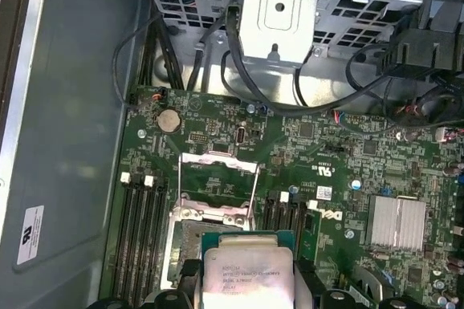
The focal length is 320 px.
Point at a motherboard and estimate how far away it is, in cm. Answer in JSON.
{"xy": [210, 162], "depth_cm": 28.3}
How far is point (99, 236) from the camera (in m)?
0.27
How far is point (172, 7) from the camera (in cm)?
26.6
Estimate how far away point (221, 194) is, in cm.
28.3
